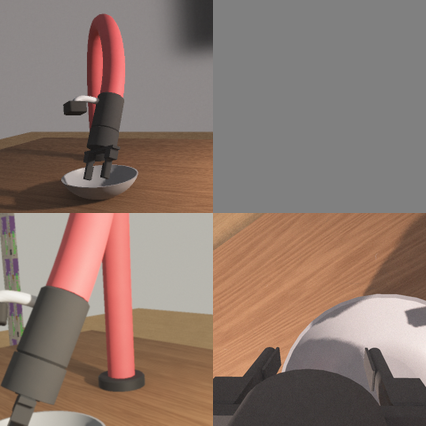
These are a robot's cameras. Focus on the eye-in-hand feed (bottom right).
Input: Let me know the depth of the bowl near (402, 343). [mm]
Output: roughly 153 mm
Input: Let me know the depth of the spot at (295, 299). [mm]
Output: roughly 203 mm
Input: Let me know the depth of the spot at (347, 306). [mm]
Output: roughly 143 mm
